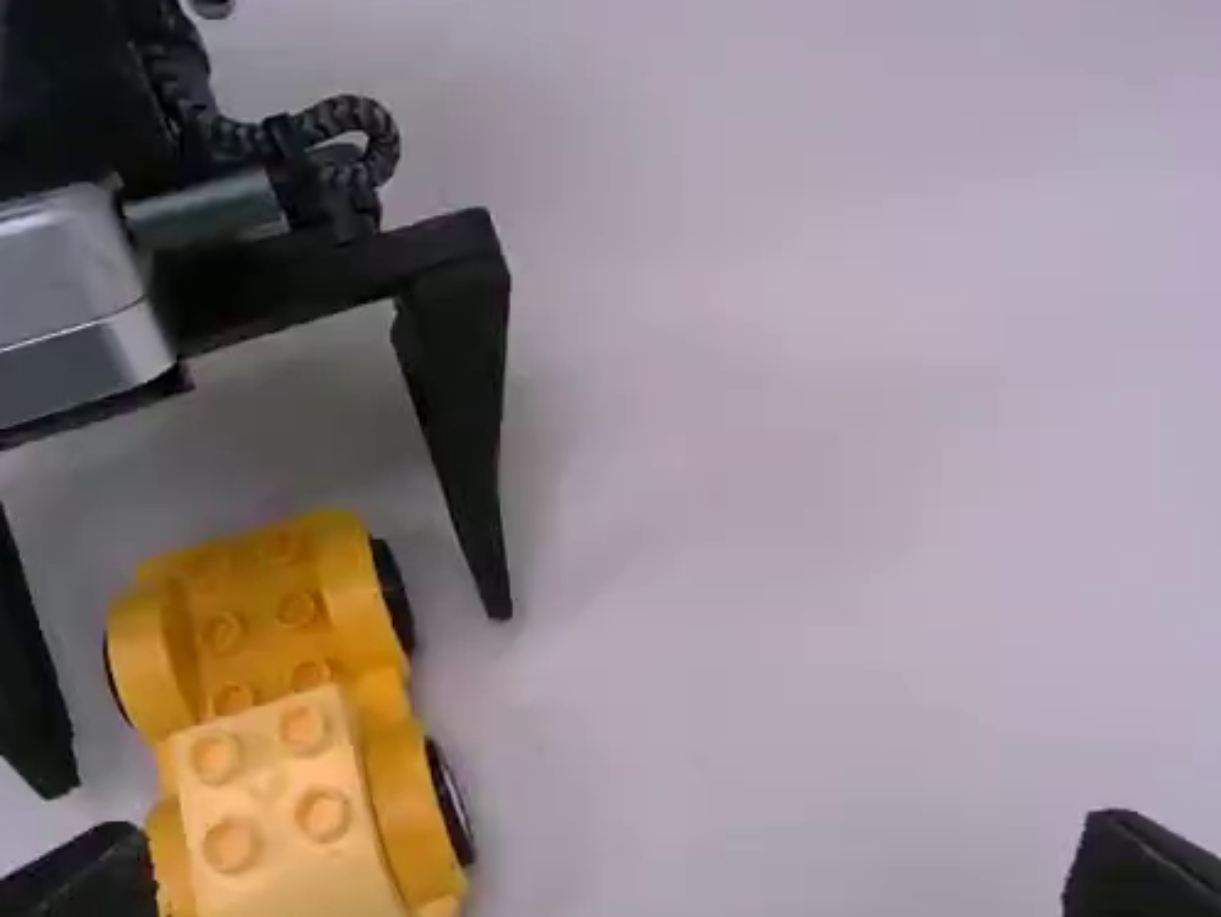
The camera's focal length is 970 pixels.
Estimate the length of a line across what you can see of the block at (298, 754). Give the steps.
Real size ≈ 5.2 cm
Endpoints: (161, 794), (420, 719)
Apparent size = √((420 − 161)² + (794 − 719)²) = 270 px
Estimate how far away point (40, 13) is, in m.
0.146
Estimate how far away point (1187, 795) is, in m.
0.214
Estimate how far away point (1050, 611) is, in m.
0.232
